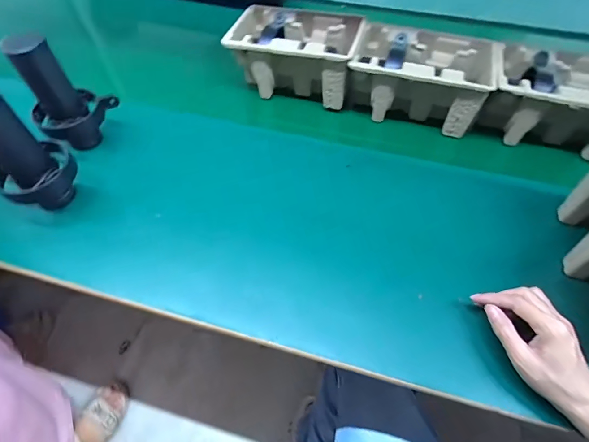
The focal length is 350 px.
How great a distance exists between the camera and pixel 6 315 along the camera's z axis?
1.276m

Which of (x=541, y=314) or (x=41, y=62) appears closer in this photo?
(x=541, y=314)

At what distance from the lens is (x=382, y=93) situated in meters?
0.580

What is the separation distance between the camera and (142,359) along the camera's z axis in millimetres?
1082

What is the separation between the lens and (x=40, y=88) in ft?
1.612

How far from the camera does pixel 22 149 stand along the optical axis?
443mm

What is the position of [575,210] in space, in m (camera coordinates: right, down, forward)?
(0.375, -0.013, 0.467)

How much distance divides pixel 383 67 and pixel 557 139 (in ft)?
0.995

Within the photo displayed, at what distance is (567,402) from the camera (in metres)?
0.337

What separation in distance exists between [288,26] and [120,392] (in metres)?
1.053

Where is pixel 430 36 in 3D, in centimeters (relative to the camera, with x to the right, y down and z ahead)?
(23.7, -31.9, 60.7)

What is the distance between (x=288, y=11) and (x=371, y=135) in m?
0.278

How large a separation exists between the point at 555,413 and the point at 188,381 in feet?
3.186

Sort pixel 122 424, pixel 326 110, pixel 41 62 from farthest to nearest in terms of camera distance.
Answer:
1. pixel 122 424
2. pixel 326 110
3. pixel 41 62

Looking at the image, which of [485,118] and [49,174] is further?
[485,118]

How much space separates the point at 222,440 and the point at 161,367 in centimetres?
28.1

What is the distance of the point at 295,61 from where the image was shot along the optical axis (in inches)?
24.85

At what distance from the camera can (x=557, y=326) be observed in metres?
0.350

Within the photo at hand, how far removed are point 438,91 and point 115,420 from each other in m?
1.133

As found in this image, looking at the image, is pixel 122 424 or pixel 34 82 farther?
pixel 122 424

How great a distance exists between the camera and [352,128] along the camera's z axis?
0.662 metres

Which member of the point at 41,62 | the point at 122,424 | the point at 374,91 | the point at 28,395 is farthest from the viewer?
the point at 122,424

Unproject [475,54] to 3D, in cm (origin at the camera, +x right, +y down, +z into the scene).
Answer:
(29.4, -27.2, 57.0)
